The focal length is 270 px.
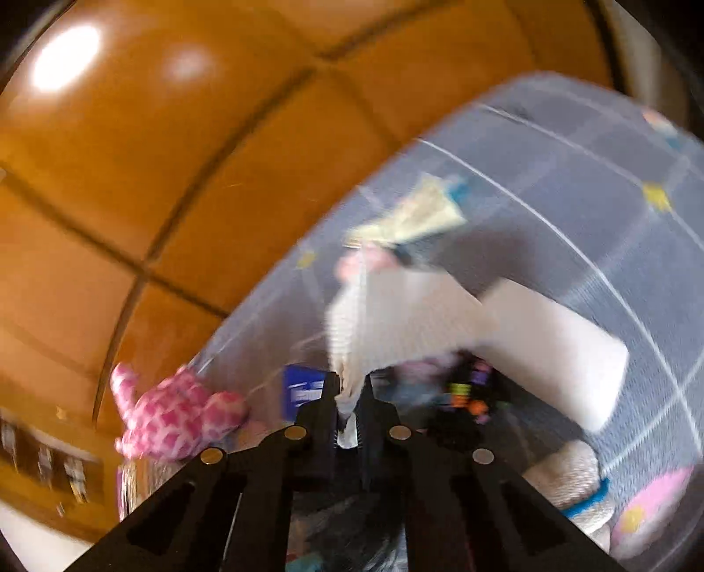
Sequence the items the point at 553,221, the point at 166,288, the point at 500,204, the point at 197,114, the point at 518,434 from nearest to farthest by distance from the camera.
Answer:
the point at 518,434, the point at 553,221, the point at 500,204, the point at 197,114, the point at 166,288

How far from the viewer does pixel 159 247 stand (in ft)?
1.101

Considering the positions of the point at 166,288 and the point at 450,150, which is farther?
the point at 166,288

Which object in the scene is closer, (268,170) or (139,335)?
(268,170)

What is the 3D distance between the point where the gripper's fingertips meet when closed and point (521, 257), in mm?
150

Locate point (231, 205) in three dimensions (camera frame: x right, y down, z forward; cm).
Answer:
(-15.9, -13.8, 33.7)

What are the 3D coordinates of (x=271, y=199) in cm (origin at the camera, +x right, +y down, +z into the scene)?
(-10.4, -14.8, 35.1)

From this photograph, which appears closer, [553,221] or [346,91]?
[553,221]

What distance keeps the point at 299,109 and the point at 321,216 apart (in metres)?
0.163

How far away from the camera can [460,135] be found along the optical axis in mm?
267

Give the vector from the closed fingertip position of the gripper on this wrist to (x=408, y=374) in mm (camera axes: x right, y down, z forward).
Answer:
(38, 6, 33)

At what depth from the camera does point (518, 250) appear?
16.9 centimetres

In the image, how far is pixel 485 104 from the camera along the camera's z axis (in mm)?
266

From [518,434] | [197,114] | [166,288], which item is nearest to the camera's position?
[518,434]

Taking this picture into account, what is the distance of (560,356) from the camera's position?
0.107 meters

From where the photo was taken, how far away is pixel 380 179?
324 millimetres

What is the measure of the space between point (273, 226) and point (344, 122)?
181 millimetres

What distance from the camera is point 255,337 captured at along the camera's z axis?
0.339 metres

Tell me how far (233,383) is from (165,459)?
0.474ft

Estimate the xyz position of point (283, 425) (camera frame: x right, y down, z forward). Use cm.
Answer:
(-5.9, 11.5, 23.8)

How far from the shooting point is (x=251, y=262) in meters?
0.406

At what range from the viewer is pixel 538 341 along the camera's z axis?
11.8 centimetres

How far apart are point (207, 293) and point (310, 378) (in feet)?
0.999

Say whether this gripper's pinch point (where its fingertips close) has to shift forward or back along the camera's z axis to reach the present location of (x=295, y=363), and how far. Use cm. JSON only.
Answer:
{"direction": "forward", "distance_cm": 13.8}

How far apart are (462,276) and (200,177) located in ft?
1.098

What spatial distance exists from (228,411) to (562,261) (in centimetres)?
34.5

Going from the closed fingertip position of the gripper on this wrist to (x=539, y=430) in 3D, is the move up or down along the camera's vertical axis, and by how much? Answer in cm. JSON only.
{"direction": "down", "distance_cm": 3.5}
